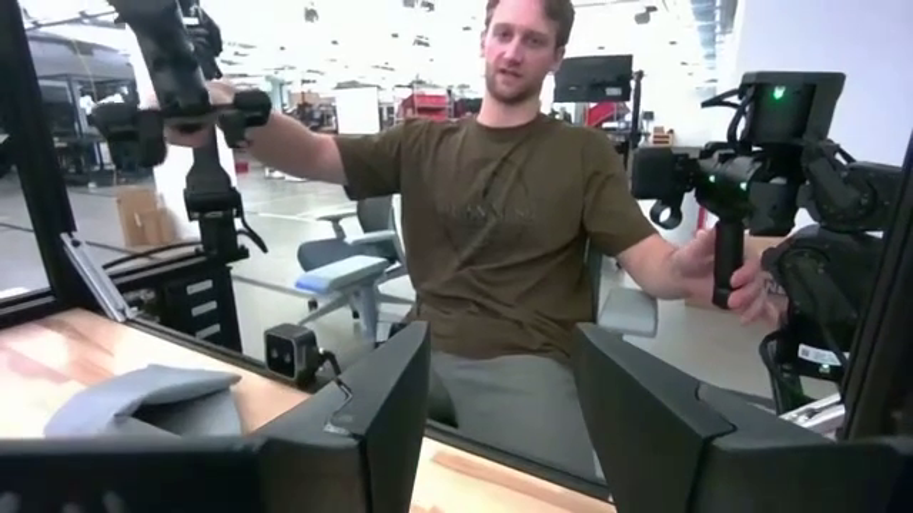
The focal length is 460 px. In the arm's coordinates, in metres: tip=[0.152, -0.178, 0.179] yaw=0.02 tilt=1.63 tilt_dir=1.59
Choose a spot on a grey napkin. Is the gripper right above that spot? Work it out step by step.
Grey napkin: pixel (160, 399)
Going straight down, the gripper lands: below the picture
Offset right in the picture ~ -0.248 m
Offset up in the picture ~ 0.216 m
Picture right, in the arm's axes = (cos(yaw), sin(yaw)) = (cos(0.02), sin(0.02)) = (1.000, 0.020)
Picture up, in the arm's axes = (-sin(yaw), cos(yaw)) = (-0.020, 1.000)
Move = offset right * picture right + offset up * picture up = -0.248 * (1.000, 0.020) + 0.216 * (-0.020, 1.000) = (-0.252, 0.211) m
New position = tip + move = (0.152, -0.178) + (-0.252, 0.211) = (-0.100, 0.033) m
Length of the move = sqrt((-0.252)**2 + 0.211**2) = 0.329 m
Lined up (within 0.02 m)? 0.329 >= 0.02, so no
